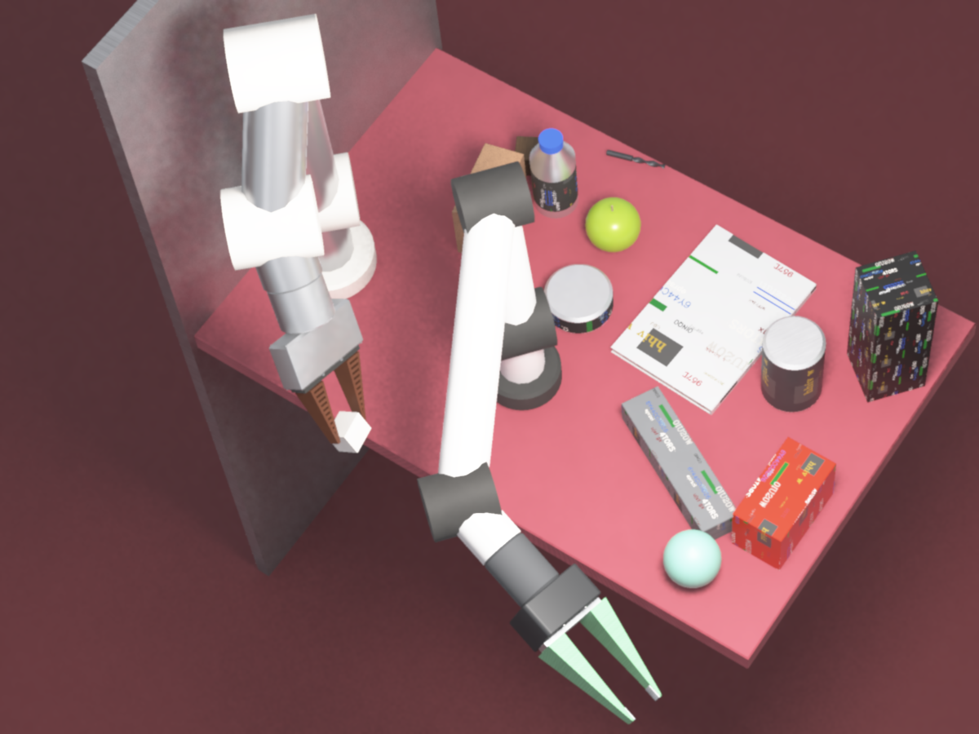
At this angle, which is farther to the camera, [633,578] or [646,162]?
[646,162]

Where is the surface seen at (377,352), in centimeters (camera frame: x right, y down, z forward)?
(-13.9, -1.8, 309.4)

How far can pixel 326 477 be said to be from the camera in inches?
146.19

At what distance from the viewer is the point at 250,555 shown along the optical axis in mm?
3725

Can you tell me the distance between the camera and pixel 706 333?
10.043 feet

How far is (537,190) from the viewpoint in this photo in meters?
3.14

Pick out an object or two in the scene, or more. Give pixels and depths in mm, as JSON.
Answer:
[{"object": "book", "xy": [712, 319], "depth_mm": 3070}]

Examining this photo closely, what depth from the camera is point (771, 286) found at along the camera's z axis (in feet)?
10.13

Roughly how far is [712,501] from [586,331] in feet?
0.97

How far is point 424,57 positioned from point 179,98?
571mm

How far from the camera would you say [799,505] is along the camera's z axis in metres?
2.86

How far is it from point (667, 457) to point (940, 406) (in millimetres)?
947

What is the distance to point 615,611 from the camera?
3637 millimetres

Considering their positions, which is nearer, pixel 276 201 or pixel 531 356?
pixel 276 201

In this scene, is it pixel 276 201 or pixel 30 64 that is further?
pixel 30 64

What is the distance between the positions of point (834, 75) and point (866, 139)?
0.14 metres

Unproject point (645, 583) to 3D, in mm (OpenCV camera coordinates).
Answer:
(182, 252, 2910)

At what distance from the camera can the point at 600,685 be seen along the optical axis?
2700mm
